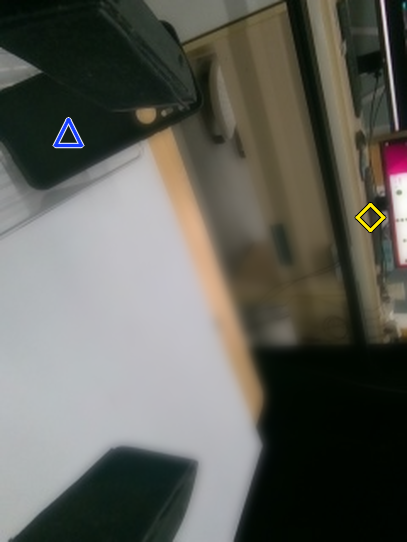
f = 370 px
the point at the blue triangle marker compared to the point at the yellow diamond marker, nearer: The point at the blue triangle marker
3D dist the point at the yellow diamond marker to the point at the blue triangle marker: 5 ft
